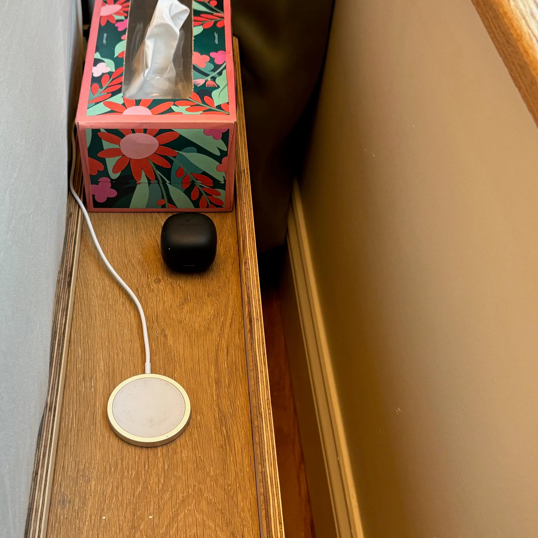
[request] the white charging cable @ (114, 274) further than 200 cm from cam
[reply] no
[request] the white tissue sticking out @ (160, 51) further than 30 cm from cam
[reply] yes
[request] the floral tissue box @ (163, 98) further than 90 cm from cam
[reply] no
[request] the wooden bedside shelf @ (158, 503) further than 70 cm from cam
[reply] no
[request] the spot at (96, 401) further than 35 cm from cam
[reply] yes
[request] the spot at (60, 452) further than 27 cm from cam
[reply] yes
